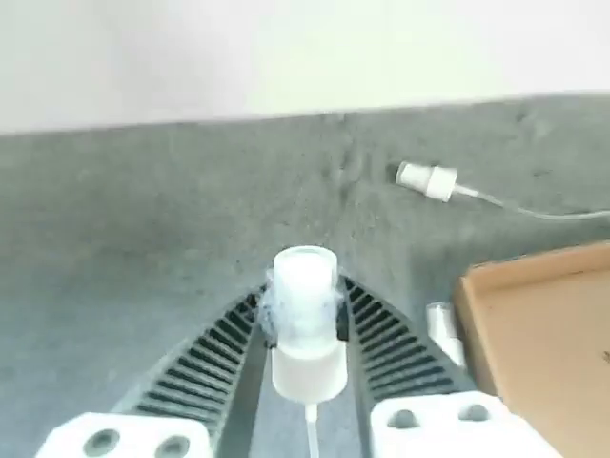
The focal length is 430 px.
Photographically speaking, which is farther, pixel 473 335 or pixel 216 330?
pixel 473 335

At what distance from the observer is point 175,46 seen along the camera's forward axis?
0.984 feet

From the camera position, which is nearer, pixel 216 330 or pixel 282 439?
pixel 216 330

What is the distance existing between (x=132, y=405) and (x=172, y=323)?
0.767 ft

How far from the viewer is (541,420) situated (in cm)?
26.0

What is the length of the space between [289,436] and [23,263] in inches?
9.59

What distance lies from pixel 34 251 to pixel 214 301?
6.13 inches

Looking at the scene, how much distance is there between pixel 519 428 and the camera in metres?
0.073

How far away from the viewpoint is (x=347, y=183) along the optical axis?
331 millimetres

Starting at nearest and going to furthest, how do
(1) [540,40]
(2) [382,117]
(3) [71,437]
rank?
1. (3) [71,437]
2. (1) [540,40]
3. (2) [382,117]

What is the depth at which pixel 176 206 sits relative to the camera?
13.42 inches

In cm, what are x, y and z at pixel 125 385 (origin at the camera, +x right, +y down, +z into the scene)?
(-12.2, 10.8, 29.6)

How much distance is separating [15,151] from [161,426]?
15.47 inches

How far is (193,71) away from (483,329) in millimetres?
265

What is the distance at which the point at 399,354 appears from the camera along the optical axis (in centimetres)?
9.7

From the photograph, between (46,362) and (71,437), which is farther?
(46,362)

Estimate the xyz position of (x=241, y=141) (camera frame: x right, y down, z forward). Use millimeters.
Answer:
(-51, -71, 356)

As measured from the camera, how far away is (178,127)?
36.9cm

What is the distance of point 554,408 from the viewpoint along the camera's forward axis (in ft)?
0.855

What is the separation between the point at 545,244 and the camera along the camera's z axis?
0.974 feet

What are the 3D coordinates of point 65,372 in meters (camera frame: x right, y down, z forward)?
(-0.168, 0.102, 0.305)

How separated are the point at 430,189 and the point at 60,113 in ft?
1.018

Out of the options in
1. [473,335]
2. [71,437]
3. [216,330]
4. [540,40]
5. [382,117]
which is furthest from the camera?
[382,117]
